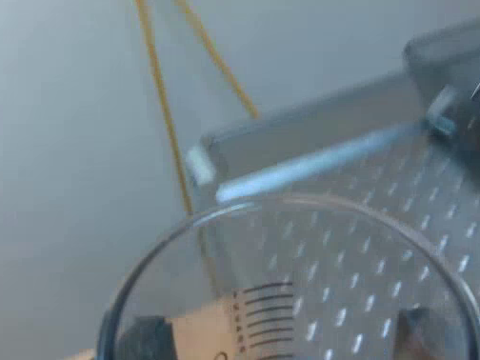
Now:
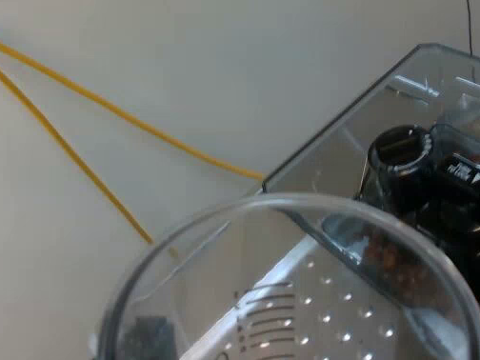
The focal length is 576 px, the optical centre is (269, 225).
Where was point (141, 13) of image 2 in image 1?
out of view
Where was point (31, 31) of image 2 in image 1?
out of view
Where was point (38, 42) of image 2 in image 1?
out of view
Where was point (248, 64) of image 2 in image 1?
[331, 66]
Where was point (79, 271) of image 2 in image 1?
[114, 186]
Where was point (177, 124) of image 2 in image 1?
[250, 92]
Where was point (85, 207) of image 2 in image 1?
[144, 129]
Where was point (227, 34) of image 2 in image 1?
[324, 31]
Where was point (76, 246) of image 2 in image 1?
[122, 161]
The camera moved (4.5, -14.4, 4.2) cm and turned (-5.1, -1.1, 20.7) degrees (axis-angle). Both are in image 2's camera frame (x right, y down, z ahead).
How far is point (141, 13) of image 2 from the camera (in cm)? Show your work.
Same point in image 1: out of view, so can't triangulate
Depth ~ 92.5 cm
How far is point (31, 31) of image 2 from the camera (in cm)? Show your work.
Same point in image 1: out of view, so can't triangulate
Depth ~ 86.2 cm
